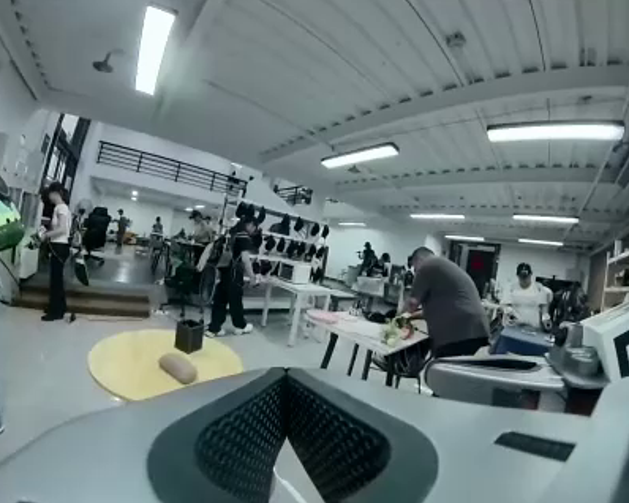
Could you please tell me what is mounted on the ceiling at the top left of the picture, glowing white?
A rectangular light fixture

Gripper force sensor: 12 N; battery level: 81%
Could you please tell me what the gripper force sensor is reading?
The gripper force sensor is reading 12 N.

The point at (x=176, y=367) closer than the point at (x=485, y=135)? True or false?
true

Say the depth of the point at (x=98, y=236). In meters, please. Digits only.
3.57

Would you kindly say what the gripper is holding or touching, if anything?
Nothing

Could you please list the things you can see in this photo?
People, tables, ceiling lights, office chairs, a rack of dark items, a railing, a round yellow mat or tabletop, gripper jaws

